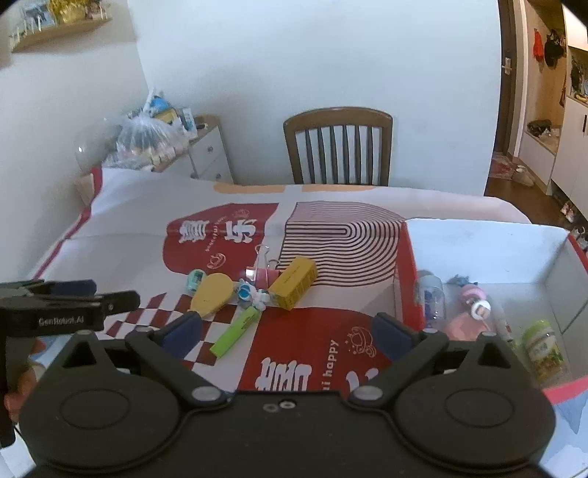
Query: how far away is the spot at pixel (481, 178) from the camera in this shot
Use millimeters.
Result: About 1059mm.
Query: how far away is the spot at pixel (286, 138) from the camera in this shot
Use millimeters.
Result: About 1064mm.
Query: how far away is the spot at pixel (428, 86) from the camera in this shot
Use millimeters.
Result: About 859mm.
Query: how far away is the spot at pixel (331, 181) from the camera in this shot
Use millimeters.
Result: About 1232mm.
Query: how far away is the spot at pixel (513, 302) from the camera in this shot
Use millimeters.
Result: About 289mm.
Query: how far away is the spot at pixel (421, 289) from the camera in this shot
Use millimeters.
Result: About 230mm.
